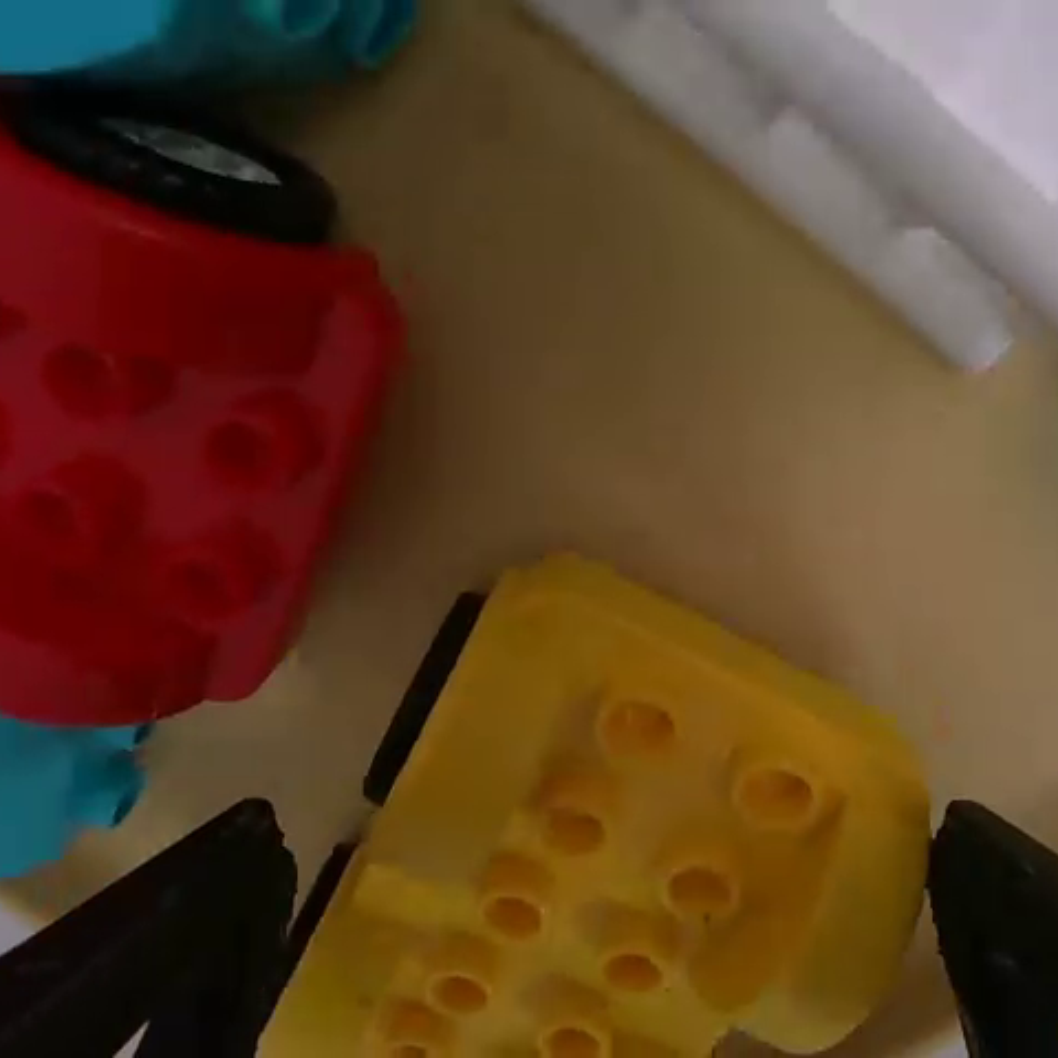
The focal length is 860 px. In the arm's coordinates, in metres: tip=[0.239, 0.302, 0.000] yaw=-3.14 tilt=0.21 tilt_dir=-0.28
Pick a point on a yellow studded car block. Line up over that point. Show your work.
Yellow studded car block: at (605, 847)
Spot straight below the gripper: (602, 849)
Offset right in the image ≈ 0.000 m
Offset up in the image ≈ 0.002 m
Image right, in the arm's axes = (cos(yaw), sin(yaw)) = (cos(-3.14), sin(-3.14)) = (-1.000, -0.002)
Image up, in the arm's axes = (-sin(yaw), cos(yaw)) = (0.002, -1.000)
Move = offset right * image right + offset up * image up = 0.000 * (-1.000, -0.002) + 0.002 * (0.002, -1.000) = (0.000, -0.002) m
Target = tip + move = (0.239, 0.302) + (0.000, -0.002) = (0.239, 0.300) m
Distance to move = sqrt(0.000^2 + (-0.002)^2) = 0.002 m
Lined up to begin with (within 0.02 m)? 0.002 < 0.02, so yes
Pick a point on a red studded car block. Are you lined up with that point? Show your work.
Red studded car block: at (106, 417)
Spot straight below the gripper: (602, 849)
Offset right in the image ≈ -0.051 m
Offset up in the image ≈ 0.046 m
Image right, in the arm's axes = (cos(yaw), sin(yaw)) = (cos(-3.14), sin(-3.14)) = (-1.000, -0.002)
Image up, in the arm's axes = (-sin(yaw), cos(yaw)) = (0.002, -1.000)
Move = offset right * image right + offset up * image up = -0.051 * (-1.000, -0.002) + 0.046 * (0.002, -1.000) = (0.051, -0.046) m
Target = tip + move = (0.239, 0.302) + (0.051, -0.046) = (0.290, 0.256) m
Distance to move = sqrt(0.051^2 + (-0.046)^2) = 0.069 m
Lined up (within 0.02 m)? 0.069 >= 0.02, so no
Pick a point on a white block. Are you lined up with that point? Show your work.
White block: at (975, 179)
Spot straight below the gripper: (602, 849)
Offset right in the image ≈ 0.026 m
Offset up in the image ≈ 0.068 m
Image right, in the arm's axes = (cos(yaw), sin(yaw)) = (cos(-3.14), sin(-3.14)) = (-1.000, -0.002)
Image up, in the arm's axes = (-sin(yaw), cos(yaw)) = (0.002, -1.000)
Move = offset right * image right + offset up * image up = 0.026 * (-1.000, -0.002) + 0.068 * (0.002, -1.000) = (-0.026, -0.068) m
Target = tip + move = (0.239, 0.302) + (-0.026, -0.068) = (0.213, 0.234) m
Distance to move = sqrt((-0.026)^2 + (-0.068)^2) = 0.073 m
Lined up (within 0.02 m)? 0.073 >= 0.02, so no
